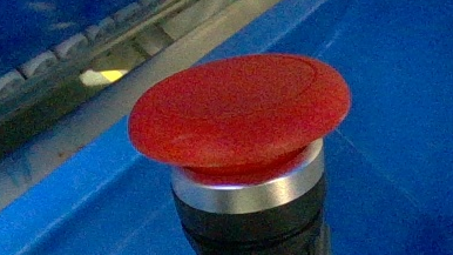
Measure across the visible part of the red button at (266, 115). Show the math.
Actual size ~ 3.9 cm
Edge pixels: (129, 135), (349, 104)
Apparent size = sqrt((349 - 129)**2 + (135 - 104)**2) = 222 px
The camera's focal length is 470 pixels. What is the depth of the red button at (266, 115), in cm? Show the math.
Depth = focal length * actual size / apparent size = 470 * 3.9 / 222 = 8.3 cm
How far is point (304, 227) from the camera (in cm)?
8.6
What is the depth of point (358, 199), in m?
0.456
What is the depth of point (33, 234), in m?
0.158
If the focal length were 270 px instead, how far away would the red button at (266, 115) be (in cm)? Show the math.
Depth = focal length * actual size / apparent size = 270 * 3.9 / 222 = 4.7 cm
